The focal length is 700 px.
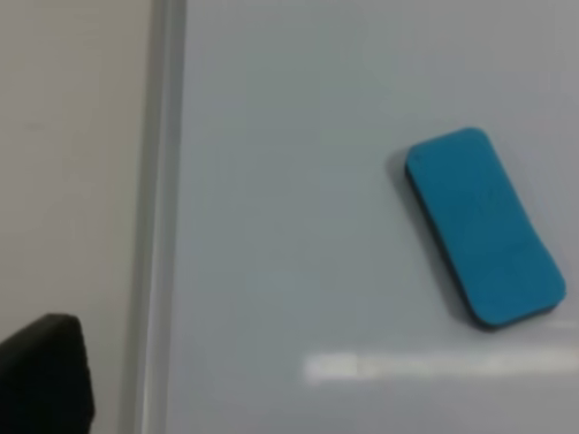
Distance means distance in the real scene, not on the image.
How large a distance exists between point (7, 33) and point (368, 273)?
0.837ft

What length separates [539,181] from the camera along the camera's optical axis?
0.375 m

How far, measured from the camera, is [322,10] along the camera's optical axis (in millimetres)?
416

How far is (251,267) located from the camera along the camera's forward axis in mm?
369

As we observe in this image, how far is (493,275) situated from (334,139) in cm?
11.6

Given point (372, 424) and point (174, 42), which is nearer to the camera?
point (372, 424)

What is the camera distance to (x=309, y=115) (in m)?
0.398

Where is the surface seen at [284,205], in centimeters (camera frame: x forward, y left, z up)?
(38.1, 0.3, 0.6)

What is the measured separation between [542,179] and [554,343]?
9.0cm

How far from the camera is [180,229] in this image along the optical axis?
38.0cm

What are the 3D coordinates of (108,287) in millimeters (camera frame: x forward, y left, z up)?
(368, 93, -36)

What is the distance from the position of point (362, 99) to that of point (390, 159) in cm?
4.0

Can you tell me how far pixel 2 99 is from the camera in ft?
1.345

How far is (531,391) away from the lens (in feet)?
1.093

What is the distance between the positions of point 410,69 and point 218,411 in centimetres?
21.5

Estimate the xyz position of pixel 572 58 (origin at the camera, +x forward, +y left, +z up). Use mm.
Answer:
(394, -162, 91)

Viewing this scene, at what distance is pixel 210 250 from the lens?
374mm

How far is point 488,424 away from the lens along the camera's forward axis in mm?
328

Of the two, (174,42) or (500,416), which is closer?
(500,416)
